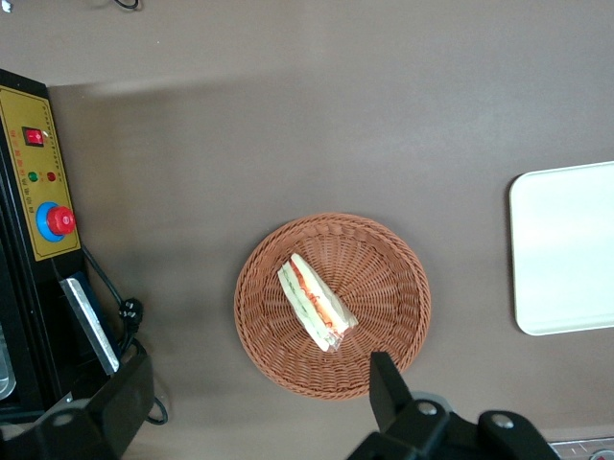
Find the distance between the red button located at (51, 175) and the camera. Answer in centimeters.
=> 54.6 cm
Estimate how far from the lens the sandwich located at (316, 302) is. Answer in centimeters.
=> 51.9 cm
Can you measure the sandwich located at (316, 302) to the reddish-brown wicker basket located at (384, 278) in centimeters?
=> 13.2 cm
Could you estimate how far the cream tray located at (566, 249) is from the camera in centimeters?
=> 58.4 cm
I'd like the distance from the camera to point (75, 118). Answer in centimeters.
=> 57.6 cm
Tell me which of the reddish-brown wicker basket located at (384, 278) and point (39, 440) sits nearer to the lens.
=> point (39, 440)
